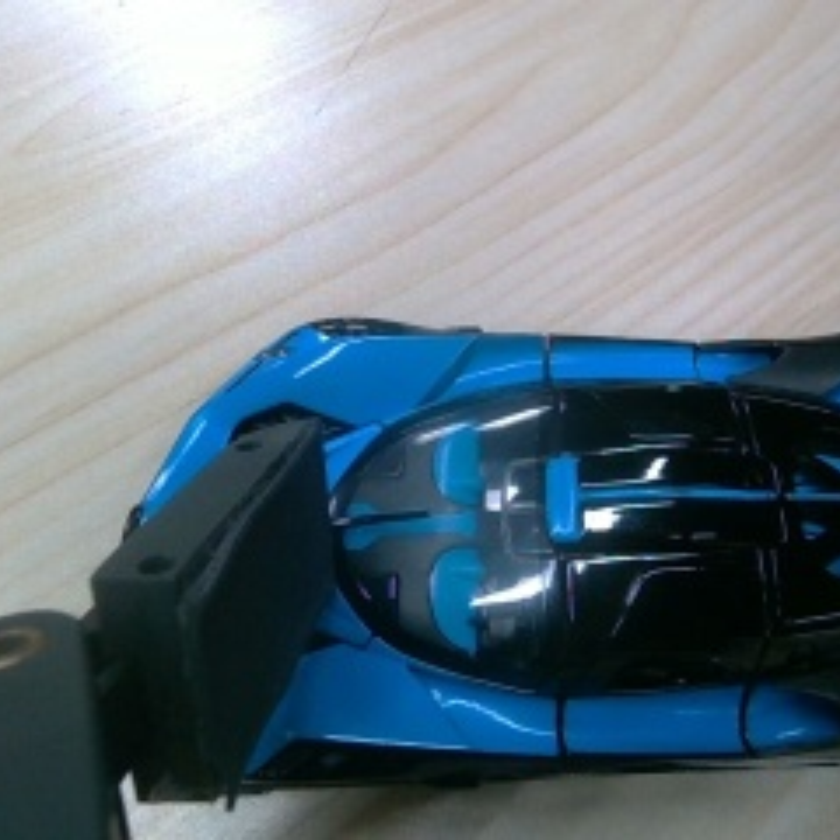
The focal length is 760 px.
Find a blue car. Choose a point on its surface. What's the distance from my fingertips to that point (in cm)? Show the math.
Where the fingertips would meet: at (590, 470), depth ≈ 11.4 cm
Blue car: at (600, 614), depth ≈ 8.5 cm
Forward = object depth − fingertip depth = 8.5 − 11.4 = -2.9 cm
Right of the fingertips ≈ -0.1 cm
Down from the fingertips ≈ 1.4 cm
Straight-line distance = √(forward² + right² + down²) = √((-2.9)² + (-0.1)² + 1.4²) = 3.2 cm
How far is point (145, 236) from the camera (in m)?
0.153
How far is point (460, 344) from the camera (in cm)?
10.3
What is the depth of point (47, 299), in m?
0.145
